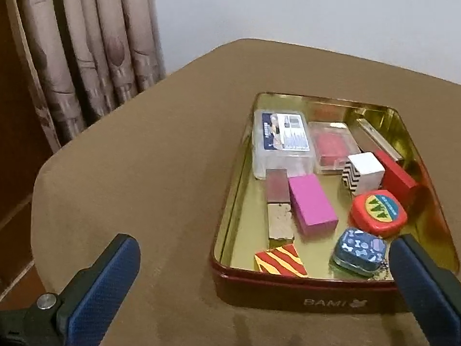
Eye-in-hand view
### If I'm looking through this camera, how far away is the small blue patterned tin?
21.1 cm

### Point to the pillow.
not in view

### Give a pixel on a desk, and its distance along the optical axis in cm.
(151, 170), 34.0 cm

